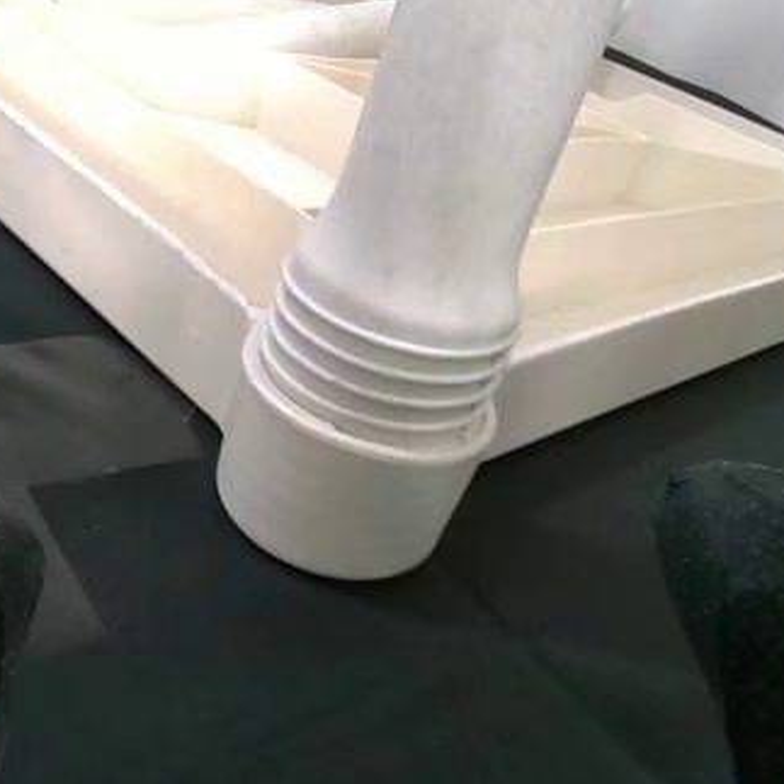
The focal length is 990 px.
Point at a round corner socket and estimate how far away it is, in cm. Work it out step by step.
Position in the image: (338, 506)
Opposite edges: (226, 433), (457, 506)
Apparent size = √((457 - 226)² + (506 - 433)²) = 242 px
True size ≈ 5.2 cm
Distance from the camera = focal length × true size / apparent size = 990 × 5.2 / 242 = 21.3 cm
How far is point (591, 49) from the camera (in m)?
0.164
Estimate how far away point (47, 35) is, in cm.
39.5
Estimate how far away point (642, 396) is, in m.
0.318
